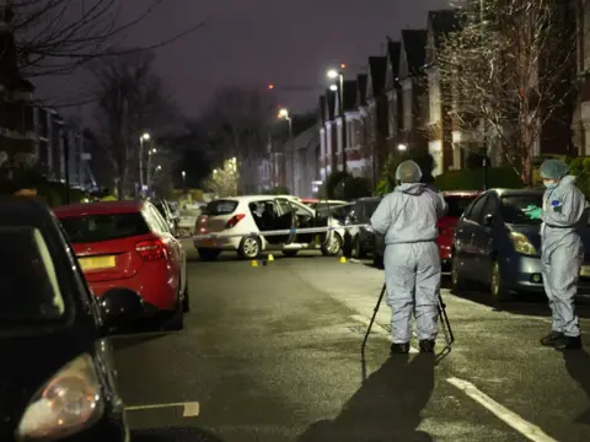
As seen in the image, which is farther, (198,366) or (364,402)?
(198,366)

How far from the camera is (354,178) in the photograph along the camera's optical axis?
165 feet

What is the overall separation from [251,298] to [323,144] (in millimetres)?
56557

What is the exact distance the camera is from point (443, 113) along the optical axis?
3911 cm

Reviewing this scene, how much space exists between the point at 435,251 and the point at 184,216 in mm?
55794

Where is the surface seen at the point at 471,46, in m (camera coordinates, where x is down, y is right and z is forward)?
(-4.45, 4.48, 26.06)

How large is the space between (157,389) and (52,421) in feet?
16.6

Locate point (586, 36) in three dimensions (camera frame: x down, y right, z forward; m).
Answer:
(-5.04, 7.95, 27.84)

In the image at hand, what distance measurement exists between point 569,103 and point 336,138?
3715 cm

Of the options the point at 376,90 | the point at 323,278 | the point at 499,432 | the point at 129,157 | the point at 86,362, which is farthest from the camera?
the point at 129,157

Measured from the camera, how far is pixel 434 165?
4230cm

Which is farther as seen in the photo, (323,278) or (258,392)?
(323,278)

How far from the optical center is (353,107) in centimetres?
6157

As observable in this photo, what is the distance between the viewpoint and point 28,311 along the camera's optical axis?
4.35 meters

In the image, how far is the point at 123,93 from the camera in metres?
68.9

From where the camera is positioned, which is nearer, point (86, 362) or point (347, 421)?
point (86, 362)

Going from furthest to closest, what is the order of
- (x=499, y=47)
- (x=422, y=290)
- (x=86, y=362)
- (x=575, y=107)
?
(x=575, y=107), (x=499, y=47), (x=422, y=290), (x=86, y=362)

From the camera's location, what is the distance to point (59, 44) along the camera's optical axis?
41.9 feet

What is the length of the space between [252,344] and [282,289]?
6276 millimetres

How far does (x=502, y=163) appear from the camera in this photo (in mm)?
34001

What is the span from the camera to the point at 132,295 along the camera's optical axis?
523cm

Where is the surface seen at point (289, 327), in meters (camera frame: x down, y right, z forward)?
(1.27, -0.07, 12.29)

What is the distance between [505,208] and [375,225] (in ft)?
17.5
